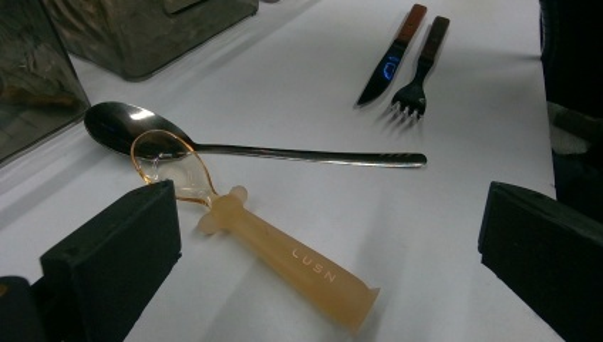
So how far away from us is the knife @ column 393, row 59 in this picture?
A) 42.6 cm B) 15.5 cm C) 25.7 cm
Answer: C
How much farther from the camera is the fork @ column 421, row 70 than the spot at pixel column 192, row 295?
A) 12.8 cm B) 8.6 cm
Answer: A
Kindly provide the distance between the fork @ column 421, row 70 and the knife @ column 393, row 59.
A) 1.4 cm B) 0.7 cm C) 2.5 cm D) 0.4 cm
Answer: C
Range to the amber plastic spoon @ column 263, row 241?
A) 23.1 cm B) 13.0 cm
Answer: B
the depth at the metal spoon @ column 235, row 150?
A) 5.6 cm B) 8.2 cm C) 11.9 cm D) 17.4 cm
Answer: D
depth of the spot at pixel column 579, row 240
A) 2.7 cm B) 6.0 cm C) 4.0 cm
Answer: B
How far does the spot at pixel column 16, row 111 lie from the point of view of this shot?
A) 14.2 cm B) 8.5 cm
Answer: A
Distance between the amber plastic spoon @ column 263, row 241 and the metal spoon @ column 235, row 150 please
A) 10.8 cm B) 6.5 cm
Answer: B
